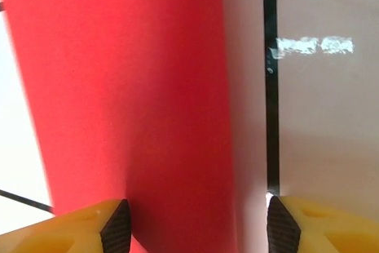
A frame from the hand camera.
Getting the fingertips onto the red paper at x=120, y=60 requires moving 0.02 metres left, 0.04 metres up and 0.02 metres forward.
